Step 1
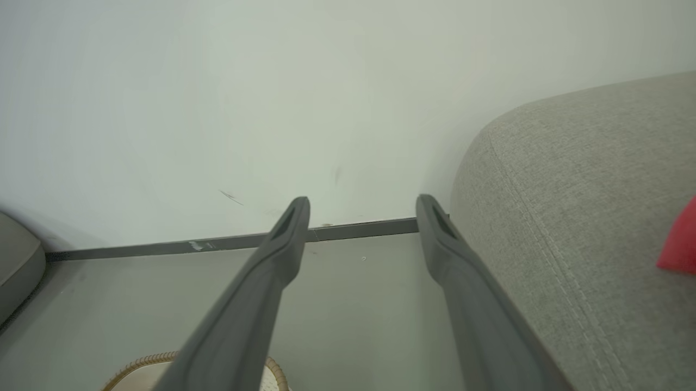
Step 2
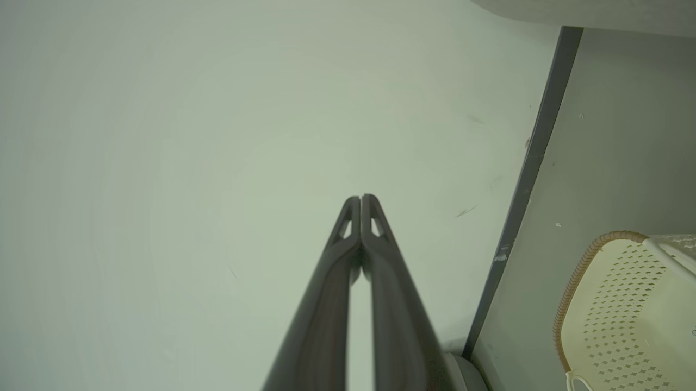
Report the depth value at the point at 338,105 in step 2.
Somewhere near 49.2 centimetres.

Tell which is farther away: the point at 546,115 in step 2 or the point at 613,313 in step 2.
Farther: the point at 546,115 in step 2

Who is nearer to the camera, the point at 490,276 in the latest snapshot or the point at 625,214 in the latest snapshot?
The closer one is the point at 625,214 in the latest snapshot.

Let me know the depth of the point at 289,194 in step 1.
Estimated at 45.9 centimetres.

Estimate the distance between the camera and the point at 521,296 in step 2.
Roughly 64.7 centimetres from the viewpoint.

